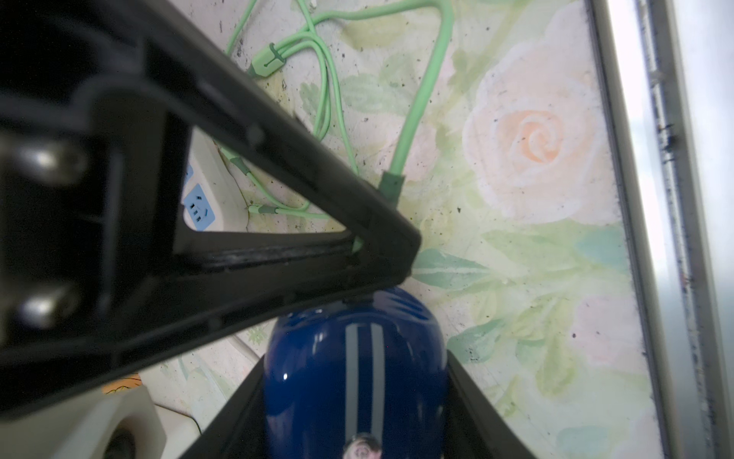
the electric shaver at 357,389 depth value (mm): 66
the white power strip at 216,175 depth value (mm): 224
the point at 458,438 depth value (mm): 71
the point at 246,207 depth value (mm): 240
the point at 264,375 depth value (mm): 74
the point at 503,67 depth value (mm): 130
